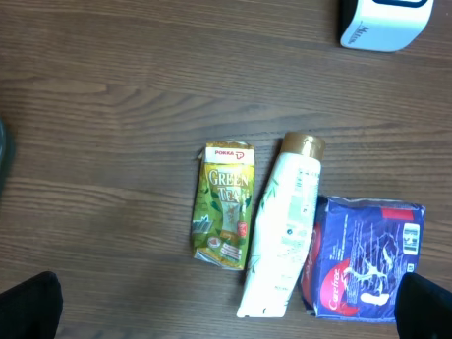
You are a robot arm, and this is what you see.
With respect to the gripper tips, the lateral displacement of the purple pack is 149 mm to the right.
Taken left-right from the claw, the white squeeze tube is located 67 mm to the right.
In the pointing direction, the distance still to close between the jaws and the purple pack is 195 mm.
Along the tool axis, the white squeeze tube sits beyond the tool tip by 223 mm.
